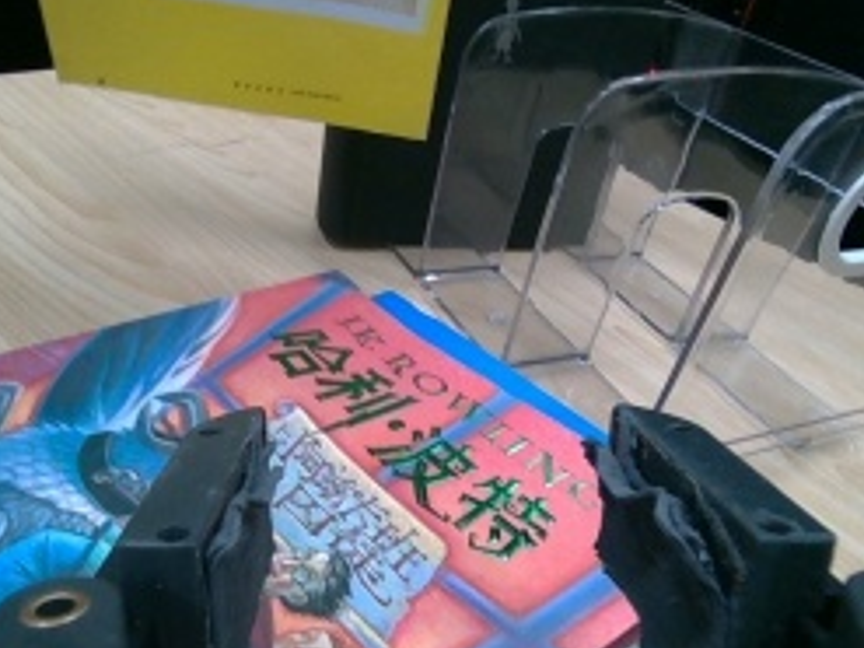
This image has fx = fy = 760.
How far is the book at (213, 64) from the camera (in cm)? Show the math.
True span ≈ 15.0 cm
Opposite edges: (54, 64), (435, 64)
Apparent span = 435 - 54 = 381 px
Distance = focal length × true span / apparent span = 760 × 15.0 / 381 = 29.9 cm
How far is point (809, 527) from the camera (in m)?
0.07
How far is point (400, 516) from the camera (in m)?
0.19
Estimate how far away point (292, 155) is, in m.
0.48
